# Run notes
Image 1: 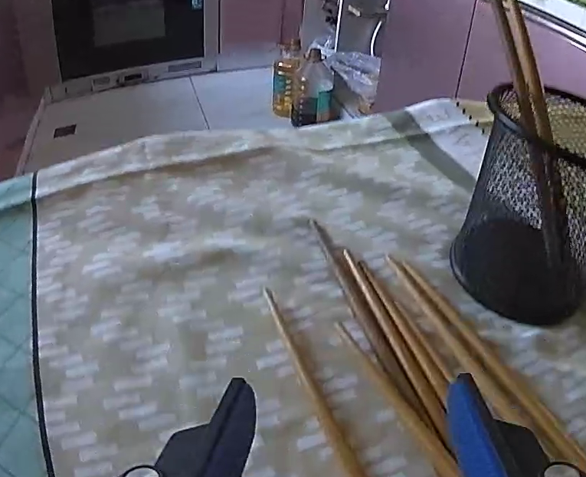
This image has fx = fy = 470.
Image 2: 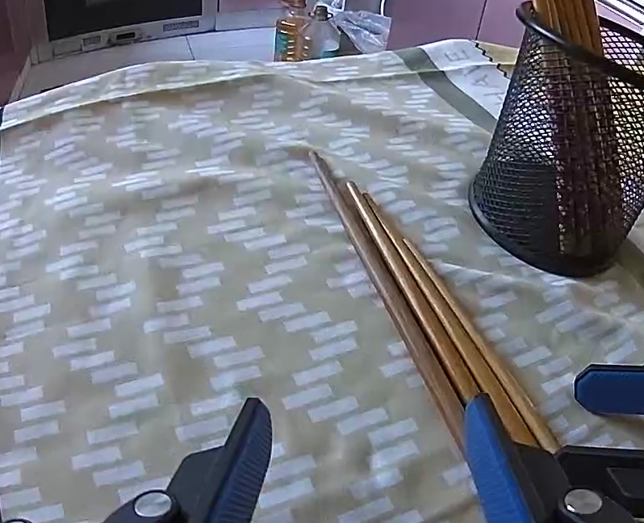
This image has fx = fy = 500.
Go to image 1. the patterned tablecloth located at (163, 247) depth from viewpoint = 9.9 inches.
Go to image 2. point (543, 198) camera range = 7.3 inches.
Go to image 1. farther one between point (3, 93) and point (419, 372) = Point (3, 93).
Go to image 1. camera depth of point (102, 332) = 8.0 inches.
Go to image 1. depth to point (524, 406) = 6.9 inches.
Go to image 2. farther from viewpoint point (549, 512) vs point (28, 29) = Point (28, 29).
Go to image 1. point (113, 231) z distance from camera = 10.1 inches.
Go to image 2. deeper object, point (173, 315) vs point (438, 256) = Point (438, 256).
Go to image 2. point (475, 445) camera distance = 4.0 inches.
